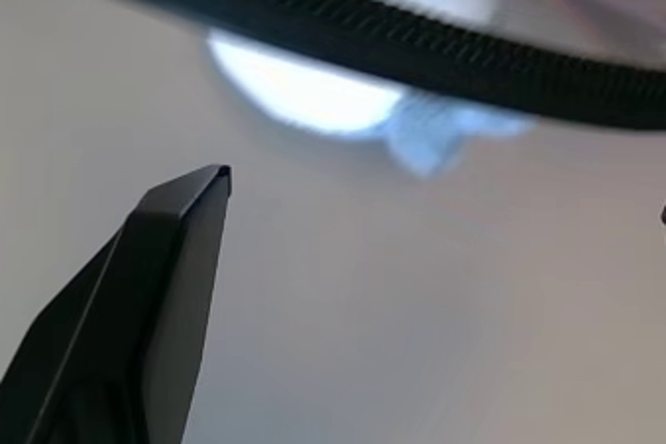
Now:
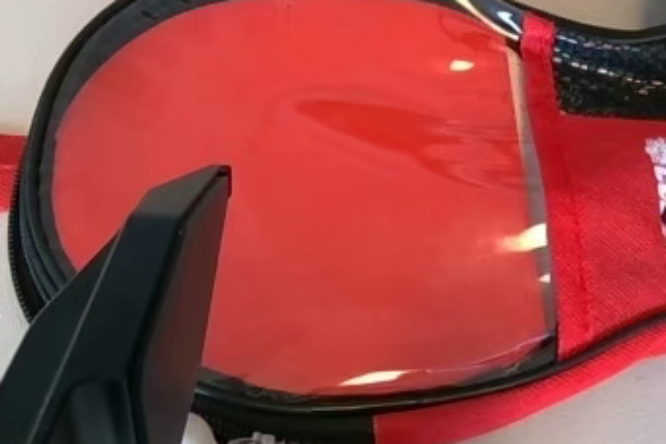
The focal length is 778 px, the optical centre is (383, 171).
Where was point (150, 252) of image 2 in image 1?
on the gripper
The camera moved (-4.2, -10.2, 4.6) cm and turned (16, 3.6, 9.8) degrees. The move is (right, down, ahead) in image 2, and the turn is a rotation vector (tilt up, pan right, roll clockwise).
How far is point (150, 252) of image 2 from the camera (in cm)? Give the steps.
In image 1: it moves with the camera, so can't triangulate
Depth ≈ 9.5 cm
